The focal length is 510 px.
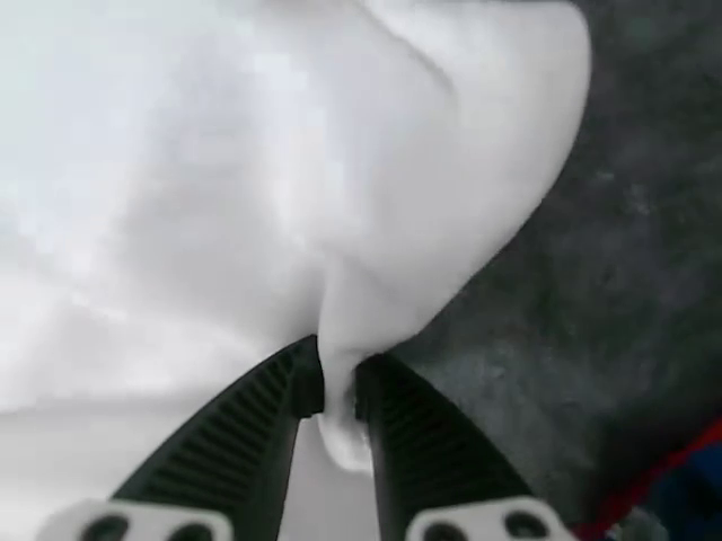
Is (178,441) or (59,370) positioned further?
(59,370)

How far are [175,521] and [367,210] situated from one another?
6.4 centimetres

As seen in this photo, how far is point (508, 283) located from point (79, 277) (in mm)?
97

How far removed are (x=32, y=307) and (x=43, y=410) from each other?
2.8cm

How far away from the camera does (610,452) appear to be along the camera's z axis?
0.135m

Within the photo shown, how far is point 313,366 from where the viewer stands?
0.384 ft

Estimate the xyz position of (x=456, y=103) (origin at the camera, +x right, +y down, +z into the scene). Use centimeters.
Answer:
(1.6, -3.2, 9.7)

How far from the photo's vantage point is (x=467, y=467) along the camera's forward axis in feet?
0.289

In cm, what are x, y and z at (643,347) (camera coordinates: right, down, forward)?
(6.4, 1.8, 12.1)

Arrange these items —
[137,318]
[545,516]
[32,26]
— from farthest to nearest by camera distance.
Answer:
[137,318], [32,26], [545,516]

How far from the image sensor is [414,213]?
10.5 centimetres

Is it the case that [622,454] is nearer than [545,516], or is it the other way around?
[545,516]

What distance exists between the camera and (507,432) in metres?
0.133

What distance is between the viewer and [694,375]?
0.409 feet

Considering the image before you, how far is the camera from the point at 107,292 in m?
0.117

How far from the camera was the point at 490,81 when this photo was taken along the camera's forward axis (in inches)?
3.70

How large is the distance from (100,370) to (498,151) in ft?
0.342

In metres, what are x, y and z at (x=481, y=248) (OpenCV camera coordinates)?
(0.023, -0.005, 0.109)

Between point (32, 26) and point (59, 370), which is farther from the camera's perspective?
point (59, 370)

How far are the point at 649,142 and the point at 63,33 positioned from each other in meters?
0.115

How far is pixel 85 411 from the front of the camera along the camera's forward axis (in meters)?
0.126

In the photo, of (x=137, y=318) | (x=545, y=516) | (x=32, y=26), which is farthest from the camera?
(x=137, y=318)
